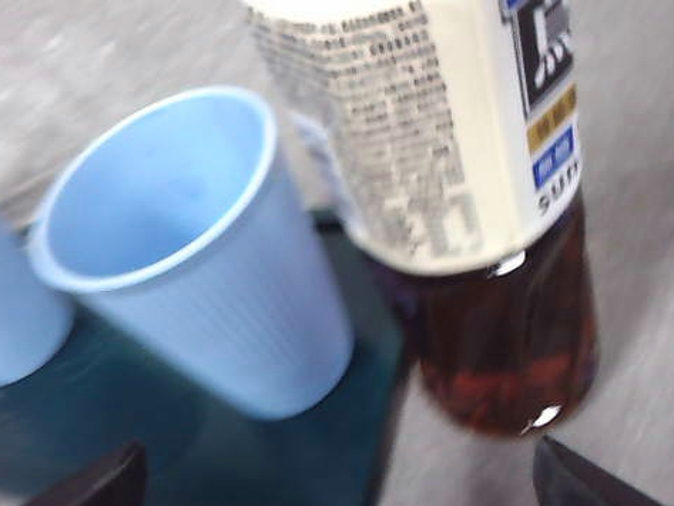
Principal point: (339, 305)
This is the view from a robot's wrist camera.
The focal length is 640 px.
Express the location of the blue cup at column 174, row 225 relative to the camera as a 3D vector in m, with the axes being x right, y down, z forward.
(-0.065, -0.032, 0.253)
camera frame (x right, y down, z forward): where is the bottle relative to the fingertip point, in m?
(0.014, -0.070, -0.009)
